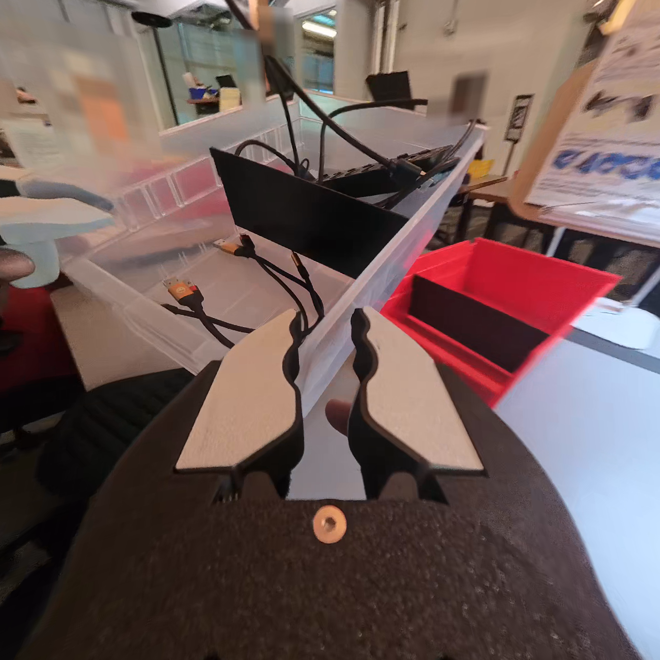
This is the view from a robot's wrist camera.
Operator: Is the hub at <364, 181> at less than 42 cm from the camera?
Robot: Yes.
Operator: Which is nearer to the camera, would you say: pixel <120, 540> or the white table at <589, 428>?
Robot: I'd say pixel <120, 540>.
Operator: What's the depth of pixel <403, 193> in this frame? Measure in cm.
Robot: That's 24.0 cm.
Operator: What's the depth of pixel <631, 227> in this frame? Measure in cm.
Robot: Around 38.9 cm.
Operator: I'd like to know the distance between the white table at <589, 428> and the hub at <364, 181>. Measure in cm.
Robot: Approximately 36.0 cm.
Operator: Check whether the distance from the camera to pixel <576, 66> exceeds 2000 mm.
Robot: Yes.
